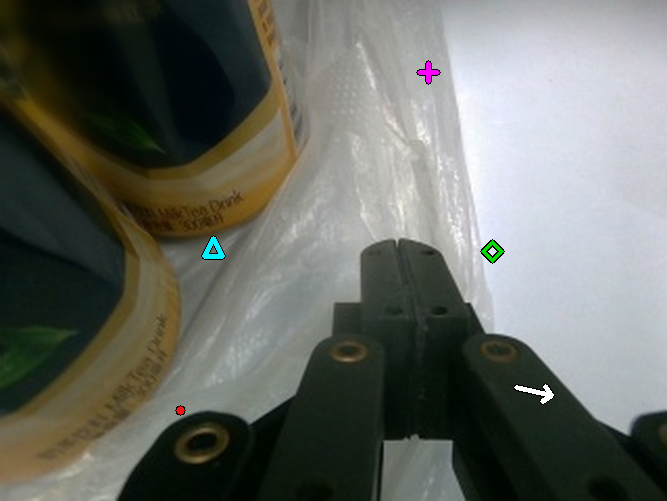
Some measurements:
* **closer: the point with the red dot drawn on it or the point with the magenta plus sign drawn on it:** The point with the red dot drawn on it
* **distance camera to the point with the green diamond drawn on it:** 12.5cm
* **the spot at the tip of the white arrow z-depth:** 6.0cm
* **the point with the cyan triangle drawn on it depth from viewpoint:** 10.2cm
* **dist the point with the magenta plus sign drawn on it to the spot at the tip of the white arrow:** 12.5cm
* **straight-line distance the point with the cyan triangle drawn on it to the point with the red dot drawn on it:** 3.4cm
